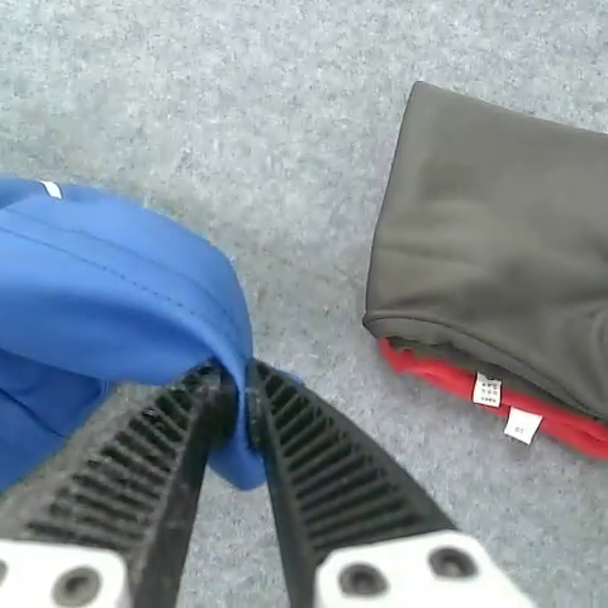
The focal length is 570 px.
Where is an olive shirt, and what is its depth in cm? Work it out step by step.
Location: (521, 240)
Edges: (511, 386), (579, 130)
Apparent size = sqrt((579 - 511)**2 + (386 - 130)**2) = 265 px
Physical size ~ 13.8 cm
Distance = focal length * physical size / apparent size = 570 * 13.8 / 265 = 29.7 cm
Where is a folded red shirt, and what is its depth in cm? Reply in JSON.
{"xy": [587, 437], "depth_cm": 29.9}
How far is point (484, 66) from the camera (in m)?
0.347
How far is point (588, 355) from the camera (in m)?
0.274
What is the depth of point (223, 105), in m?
0.333
